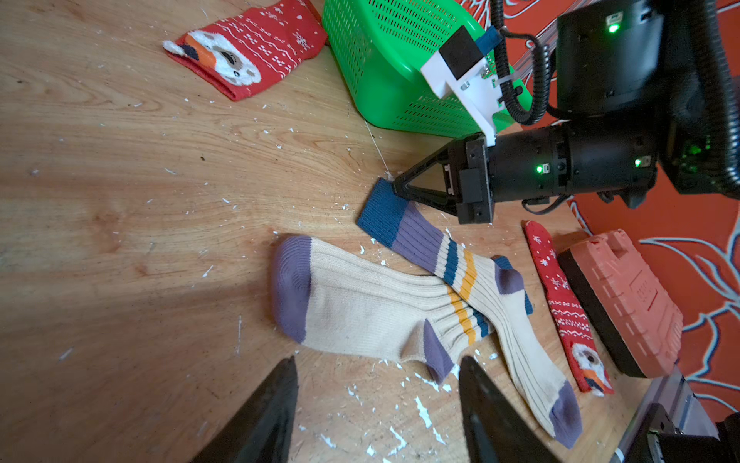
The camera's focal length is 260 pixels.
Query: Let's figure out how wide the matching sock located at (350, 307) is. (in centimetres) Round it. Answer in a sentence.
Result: The matching sock located at (350, 307) measures 7 centimetres across.
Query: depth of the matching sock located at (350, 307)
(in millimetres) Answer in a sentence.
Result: Along the camera's viewing axis, the matching sock located at (350, 307) is 199 millimetres out.
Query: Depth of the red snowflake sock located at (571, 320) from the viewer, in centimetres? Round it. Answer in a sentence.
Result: The z-distance from the camera to the red snowflake sock located at (571, 320) is 37 centimetres.
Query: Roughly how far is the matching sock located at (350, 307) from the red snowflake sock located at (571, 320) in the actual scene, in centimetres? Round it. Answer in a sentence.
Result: A string stretched from the matching sock located at (350, 307) to the red snowflake sock located at (571, 320) would measure 35 centimetres.
